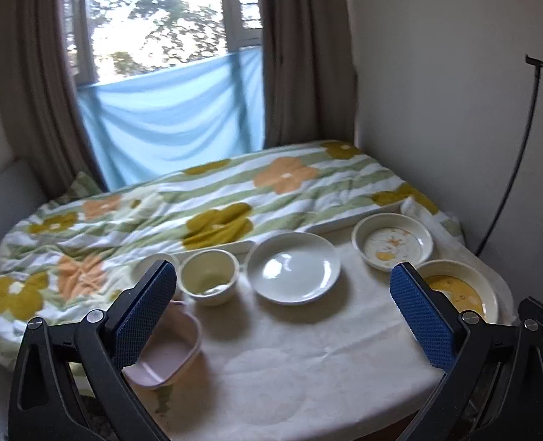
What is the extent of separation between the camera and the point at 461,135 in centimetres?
73.5

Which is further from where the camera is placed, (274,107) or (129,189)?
(274,107)

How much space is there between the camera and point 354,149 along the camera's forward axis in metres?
1.312

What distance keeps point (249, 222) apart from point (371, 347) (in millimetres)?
655

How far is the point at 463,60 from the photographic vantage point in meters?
0.575

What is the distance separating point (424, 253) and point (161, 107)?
1495 millimetres

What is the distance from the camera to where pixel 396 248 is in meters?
0.491

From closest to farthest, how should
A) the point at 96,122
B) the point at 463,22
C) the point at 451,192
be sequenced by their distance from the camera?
the point at 463,22
the point at 451,192
the point at 96,122

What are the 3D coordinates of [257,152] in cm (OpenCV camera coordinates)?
(-8.0, -36.8, 134.5)

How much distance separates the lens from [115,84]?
1.135 metres

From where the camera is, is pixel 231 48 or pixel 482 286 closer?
pixel 482 286

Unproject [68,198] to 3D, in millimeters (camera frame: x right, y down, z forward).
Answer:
(-1270, -92, 1207)

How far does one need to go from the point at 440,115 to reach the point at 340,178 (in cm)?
53.5

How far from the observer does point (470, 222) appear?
0.794m

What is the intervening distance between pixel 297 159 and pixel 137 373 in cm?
113.6

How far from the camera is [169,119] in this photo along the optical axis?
4.493 feet

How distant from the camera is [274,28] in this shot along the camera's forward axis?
1.099m

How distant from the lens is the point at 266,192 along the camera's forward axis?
107.1 centimetres

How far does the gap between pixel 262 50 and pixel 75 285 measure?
1.431m

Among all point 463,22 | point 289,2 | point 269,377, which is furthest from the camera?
point 289,2

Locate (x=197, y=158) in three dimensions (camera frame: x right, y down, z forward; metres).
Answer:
(-0.482, -0.390, 1.554)

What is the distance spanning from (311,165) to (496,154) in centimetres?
84.1

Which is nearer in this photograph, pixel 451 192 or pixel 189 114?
pixel 451 192
